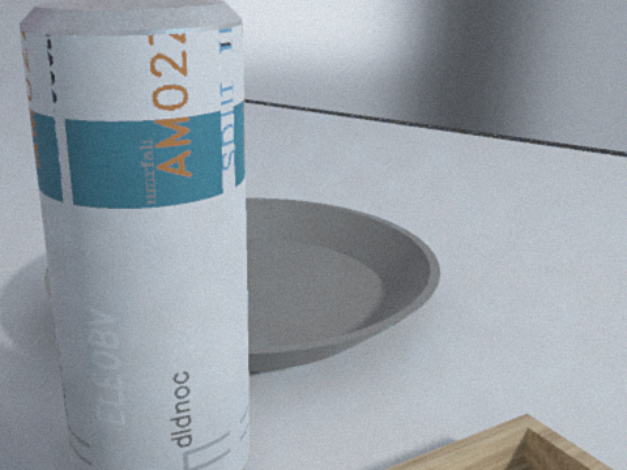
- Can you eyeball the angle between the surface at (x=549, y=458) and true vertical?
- 0°
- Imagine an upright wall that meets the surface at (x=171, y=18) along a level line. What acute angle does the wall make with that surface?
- 45°
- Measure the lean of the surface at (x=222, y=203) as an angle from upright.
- 0°
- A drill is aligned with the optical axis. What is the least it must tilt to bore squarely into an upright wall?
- 21°
